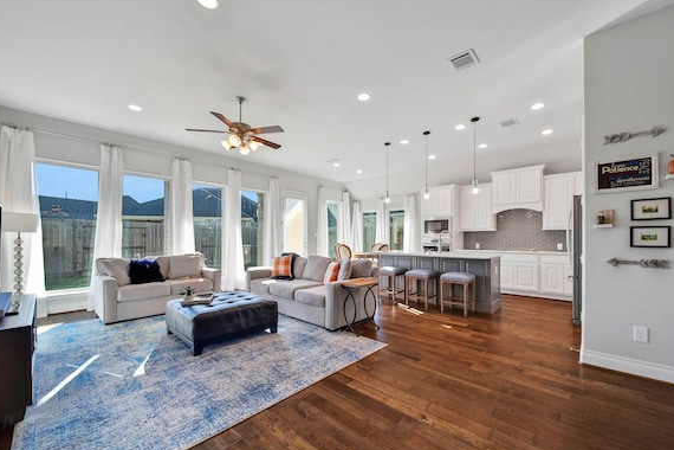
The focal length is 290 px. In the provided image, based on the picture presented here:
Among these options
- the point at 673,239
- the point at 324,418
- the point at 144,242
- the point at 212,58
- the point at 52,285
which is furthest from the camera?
the point at 144,242

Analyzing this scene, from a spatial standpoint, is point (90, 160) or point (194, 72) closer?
point (194, 72)

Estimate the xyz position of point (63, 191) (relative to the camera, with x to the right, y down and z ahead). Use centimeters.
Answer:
(-432, -52, 474)

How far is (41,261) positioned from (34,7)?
3417 millimetres

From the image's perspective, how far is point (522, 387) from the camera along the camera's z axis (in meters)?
2.19

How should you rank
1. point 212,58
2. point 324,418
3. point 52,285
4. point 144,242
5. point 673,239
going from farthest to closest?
point 144,242 → point 52,285 → point 212,58 → point 673,239 → point 324,418

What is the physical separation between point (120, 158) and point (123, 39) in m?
2.90

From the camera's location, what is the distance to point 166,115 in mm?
4361

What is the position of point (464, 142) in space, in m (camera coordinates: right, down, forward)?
(2.42, -1.54, 5.47)

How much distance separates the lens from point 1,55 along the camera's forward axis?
2994 millimetres

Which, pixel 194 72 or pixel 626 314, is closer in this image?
pixel 626 314

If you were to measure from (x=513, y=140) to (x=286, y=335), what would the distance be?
520 cm

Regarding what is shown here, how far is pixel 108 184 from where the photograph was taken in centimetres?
488

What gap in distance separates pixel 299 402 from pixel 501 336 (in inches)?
99.7

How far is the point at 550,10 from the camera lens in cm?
230

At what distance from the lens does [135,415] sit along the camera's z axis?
1.94 m

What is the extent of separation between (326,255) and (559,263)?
18.1ft

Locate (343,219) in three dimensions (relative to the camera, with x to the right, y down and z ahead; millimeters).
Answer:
(228, -138, 9048)

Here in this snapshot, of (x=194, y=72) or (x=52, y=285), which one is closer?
(x=194, y=72)

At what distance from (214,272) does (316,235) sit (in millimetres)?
3753

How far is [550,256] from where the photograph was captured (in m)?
5.17

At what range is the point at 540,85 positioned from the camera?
341cm

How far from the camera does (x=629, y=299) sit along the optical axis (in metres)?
2.39
